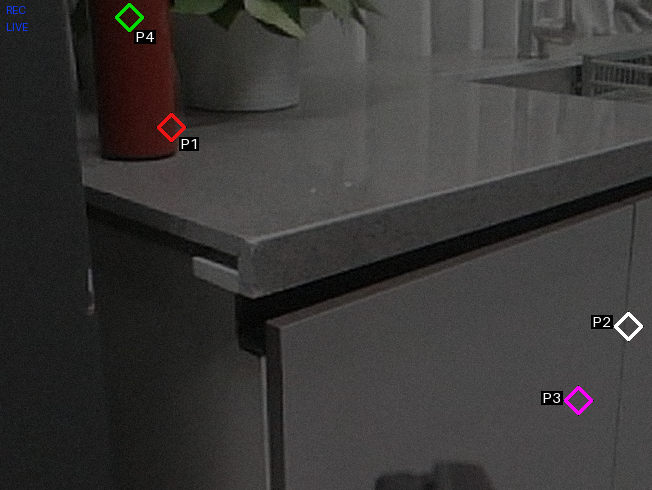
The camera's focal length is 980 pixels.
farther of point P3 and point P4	point P3
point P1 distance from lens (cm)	91.1
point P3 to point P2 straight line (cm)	10.7
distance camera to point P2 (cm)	103.1
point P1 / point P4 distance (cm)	10.4
